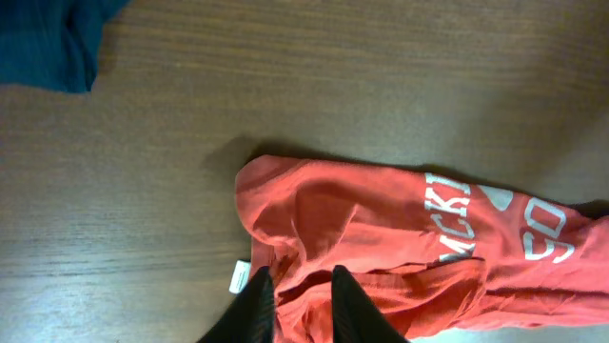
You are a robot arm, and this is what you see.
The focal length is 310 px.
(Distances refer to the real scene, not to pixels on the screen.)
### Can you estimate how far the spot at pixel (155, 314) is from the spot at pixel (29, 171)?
about 6.0 in

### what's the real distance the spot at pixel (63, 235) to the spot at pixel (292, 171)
about 7.3 in

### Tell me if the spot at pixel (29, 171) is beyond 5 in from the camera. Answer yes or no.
yes

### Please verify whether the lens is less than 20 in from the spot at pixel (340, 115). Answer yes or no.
yes

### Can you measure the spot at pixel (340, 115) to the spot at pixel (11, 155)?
about 9.2 in

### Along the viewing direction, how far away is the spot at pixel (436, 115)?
about 10.2 in

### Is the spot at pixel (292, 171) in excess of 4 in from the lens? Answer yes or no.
yes

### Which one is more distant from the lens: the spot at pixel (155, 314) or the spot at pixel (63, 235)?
the spot at pixel (155, 314)

